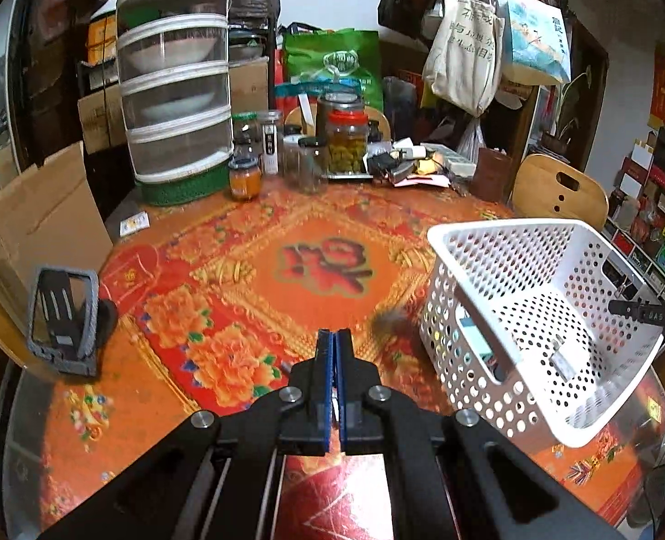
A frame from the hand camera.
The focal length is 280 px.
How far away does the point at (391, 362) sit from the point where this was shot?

About 0.280 m.

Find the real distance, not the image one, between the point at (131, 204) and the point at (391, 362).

About 0.634 m.

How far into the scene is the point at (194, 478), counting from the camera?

About 0.046 m.

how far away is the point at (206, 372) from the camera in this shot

About 0.256 m.

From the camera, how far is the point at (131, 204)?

About 0.522 m.

